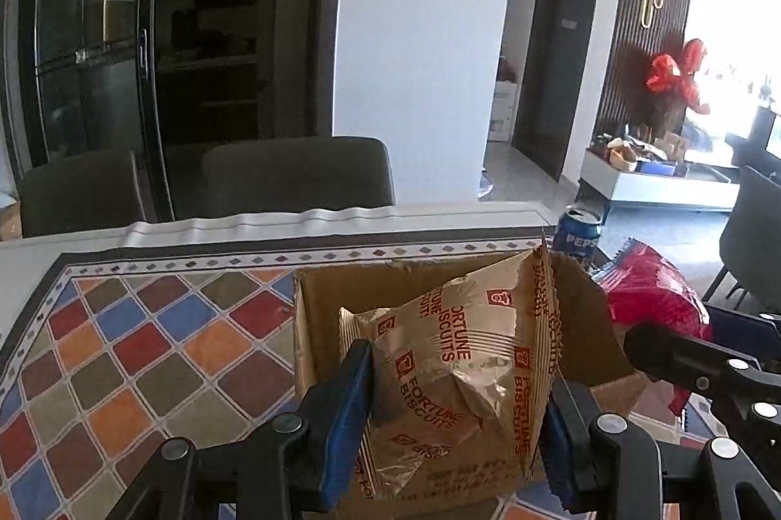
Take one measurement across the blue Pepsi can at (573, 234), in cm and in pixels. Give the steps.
Physical span ≈ 6.1 cm
Edges: (556, 228), (598, 243)
Apparent span = √((598 − 556)² + (243 − 228)²) = 45 px
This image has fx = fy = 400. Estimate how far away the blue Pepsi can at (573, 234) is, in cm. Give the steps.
Depth = focal length × physical span ÷ apparent span = 400 × 6.1 ÷ 45 = 54.2 cm
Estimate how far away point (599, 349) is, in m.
0.30
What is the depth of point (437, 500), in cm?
24.3
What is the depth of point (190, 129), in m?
2.65
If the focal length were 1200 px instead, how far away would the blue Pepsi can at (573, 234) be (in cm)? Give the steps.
Depth = focal length × physical span ÷ apparent span = 1200 × 6.1 ÷ 45 = 162.7 cm
